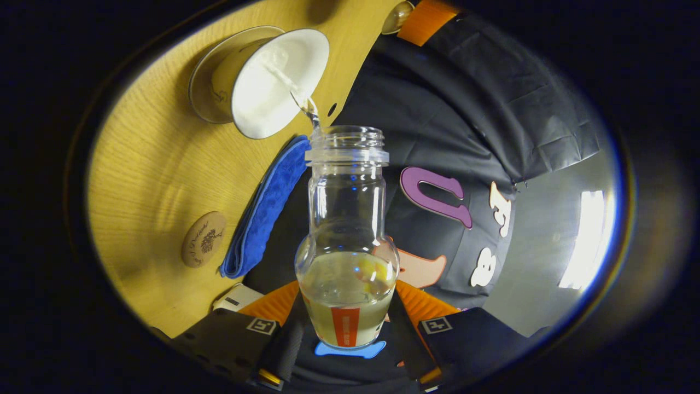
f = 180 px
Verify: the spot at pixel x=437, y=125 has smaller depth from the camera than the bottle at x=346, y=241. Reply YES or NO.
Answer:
NO
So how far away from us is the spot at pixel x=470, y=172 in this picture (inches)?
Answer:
It's roughly 27.0 in from the lens.
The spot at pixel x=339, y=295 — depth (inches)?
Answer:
I'd say 3.1 in.
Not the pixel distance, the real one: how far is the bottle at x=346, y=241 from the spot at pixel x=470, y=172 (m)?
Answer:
I get 0.848 m.
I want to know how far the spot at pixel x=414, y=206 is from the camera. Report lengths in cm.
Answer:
57.9 cm or so.
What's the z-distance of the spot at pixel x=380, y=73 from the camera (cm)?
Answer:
About 51.4 cm from the camera.
